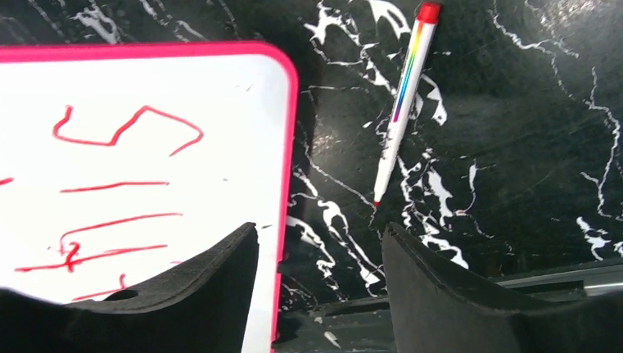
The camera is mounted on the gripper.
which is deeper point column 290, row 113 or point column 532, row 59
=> Point column 290, row 113
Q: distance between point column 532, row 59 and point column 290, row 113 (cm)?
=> Roughly 13.0 centimetres
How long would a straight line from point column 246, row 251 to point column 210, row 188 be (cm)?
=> Roughly 11.6 centimetres
